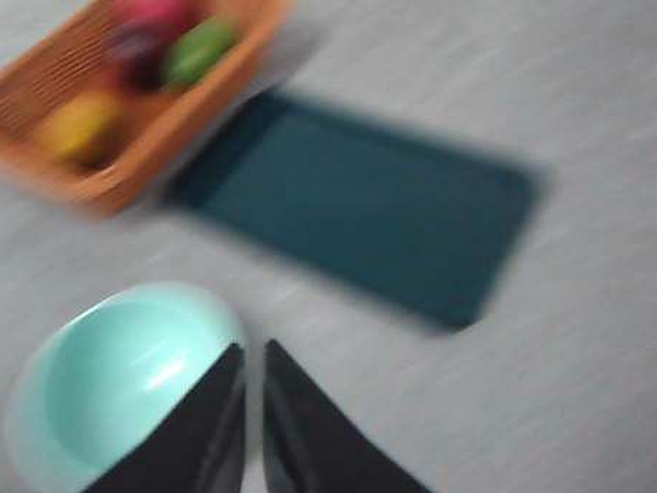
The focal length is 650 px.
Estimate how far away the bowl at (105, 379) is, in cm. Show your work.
Real span: about 16.5 cm
Edges: (14, 465), (201, 289)
Apparent span = sqrt((201 - 14)^2 + (465 - 289)^2) = 257 px
Depth = focal length * real span / apparent span = 650 * 16.5 / 257 = 41.7 cm
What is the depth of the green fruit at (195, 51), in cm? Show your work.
Real span: about 7.7 cm
Edges: (166, 81), (225, 22)
Apparent span = sqrt((225 - 166)^2 + (81 - 22)^2) = 83 px
Depth = focal length * real span / apparent span = 650 * 7.7 / 83 = 60.3 cm
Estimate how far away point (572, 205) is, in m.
0.49
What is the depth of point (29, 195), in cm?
56.6
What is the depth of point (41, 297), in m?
0.49
